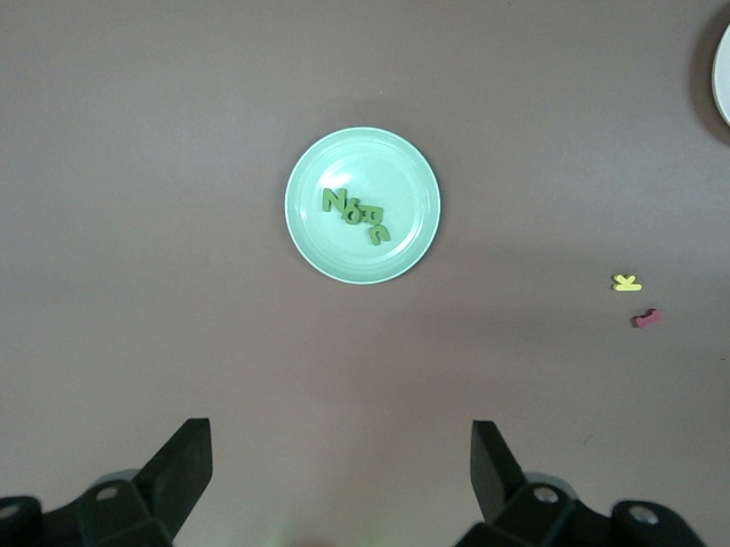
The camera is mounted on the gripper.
The green plate is approximately 198 millimeters in width.
